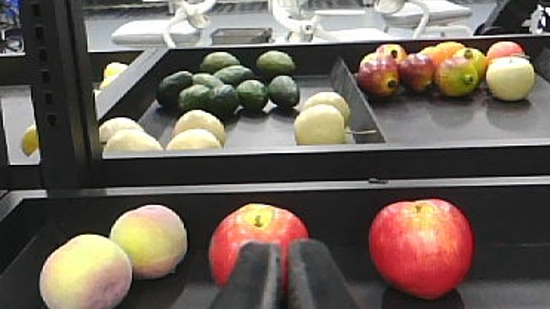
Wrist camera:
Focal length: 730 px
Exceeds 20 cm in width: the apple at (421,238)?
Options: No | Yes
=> No
